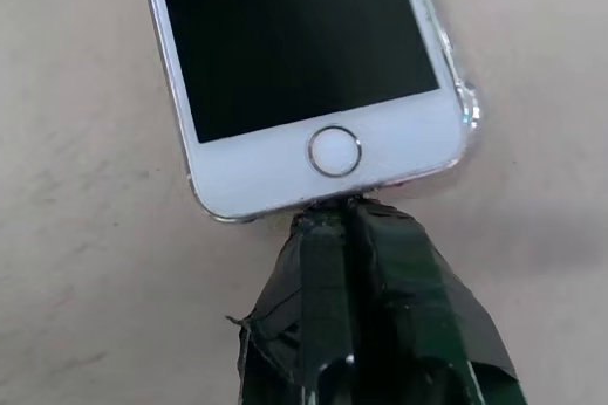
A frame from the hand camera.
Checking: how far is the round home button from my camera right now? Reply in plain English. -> About 9.5cm from the camera.
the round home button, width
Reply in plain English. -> Around 1.1cm across.
